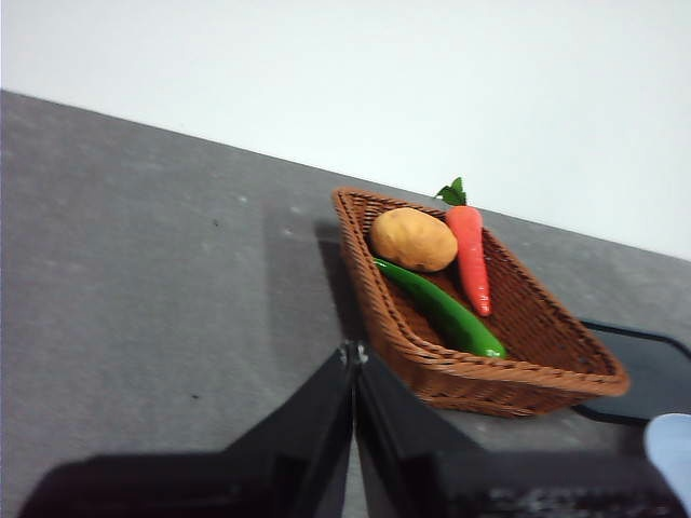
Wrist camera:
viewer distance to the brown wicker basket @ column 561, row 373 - 32.9cm
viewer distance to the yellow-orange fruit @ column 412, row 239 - 49.0cm
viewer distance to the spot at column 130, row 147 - 58.9cm
